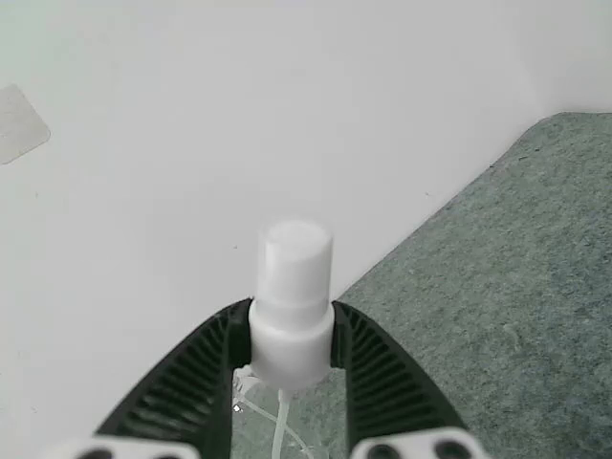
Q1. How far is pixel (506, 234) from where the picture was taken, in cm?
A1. It's roughly 30.7 centimetres from the lens.

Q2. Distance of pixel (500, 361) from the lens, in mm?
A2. Looks like 241 millimetres.

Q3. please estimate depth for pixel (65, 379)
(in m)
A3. 0.390 metres from the camera.

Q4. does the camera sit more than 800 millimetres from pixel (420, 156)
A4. No

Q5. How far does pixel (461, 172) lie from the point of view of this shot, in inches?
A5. Looks like 15.6 inches.

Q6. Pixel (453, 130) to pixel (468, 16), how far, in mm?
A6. Close to 90 millimetres.

